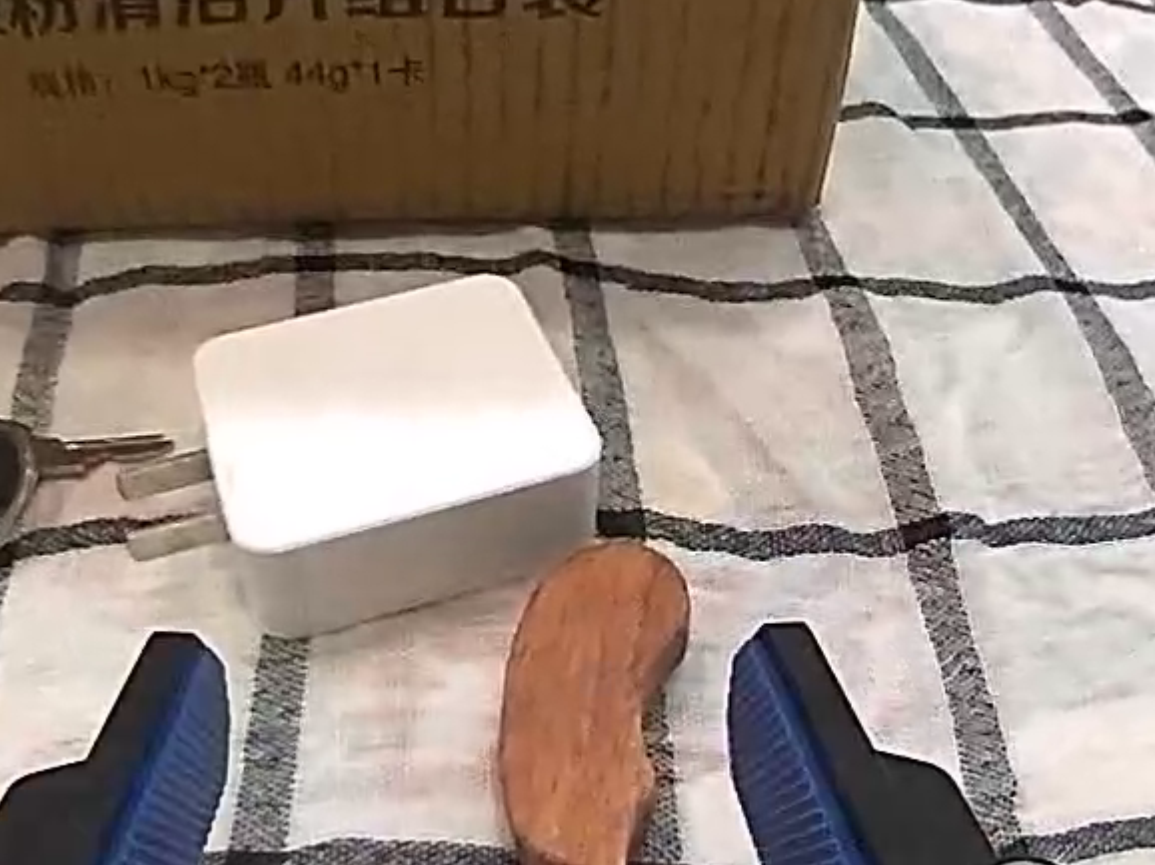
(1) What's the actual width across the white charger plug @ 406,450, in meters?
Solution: Around 0.048 meters across.
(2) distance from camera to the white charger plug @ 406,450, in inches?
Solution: That's 6.9 inches.
